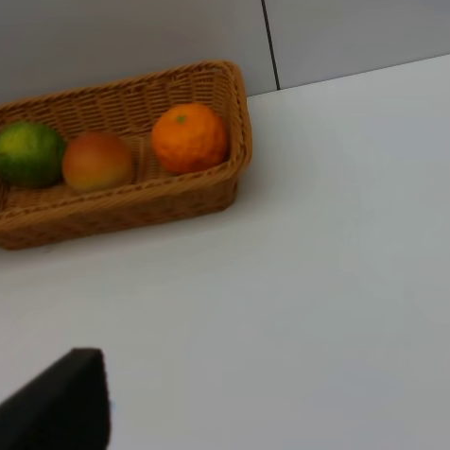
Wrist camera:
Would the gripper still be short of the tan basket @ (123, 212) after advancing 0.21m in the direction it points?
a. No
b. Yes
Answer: b
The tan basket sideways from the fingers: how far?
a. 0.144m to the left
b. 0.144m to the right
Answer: a
